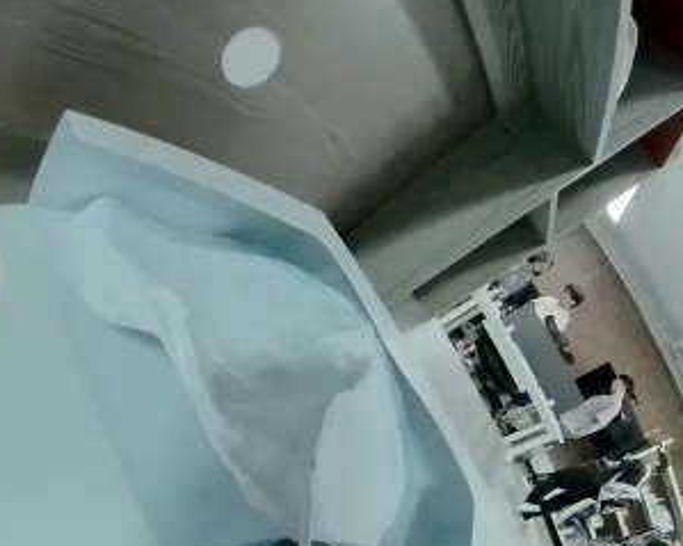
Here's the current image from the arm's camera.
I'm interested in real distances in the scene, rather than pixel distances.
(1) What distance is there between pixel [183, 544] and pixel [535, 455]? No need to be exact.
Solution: 514 cm
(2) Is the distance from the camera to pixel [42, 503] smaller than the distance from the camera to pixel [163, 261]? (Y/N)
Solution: Y
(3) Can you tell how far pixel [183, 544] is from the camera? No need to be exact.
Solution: 10 cm
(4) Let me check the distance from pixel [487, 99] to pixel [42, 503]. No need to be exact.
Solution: 55 cm
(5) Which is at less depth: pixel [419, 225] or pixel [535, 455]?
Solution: Pixel [419, 225]
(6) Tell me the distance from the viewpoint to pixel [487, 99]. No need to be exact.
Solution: 43 cm
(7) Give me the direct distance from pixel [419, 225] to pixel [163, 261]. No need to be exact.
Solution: 39 cm
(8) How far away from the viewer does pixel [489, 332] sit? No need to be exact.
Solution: 260 cm
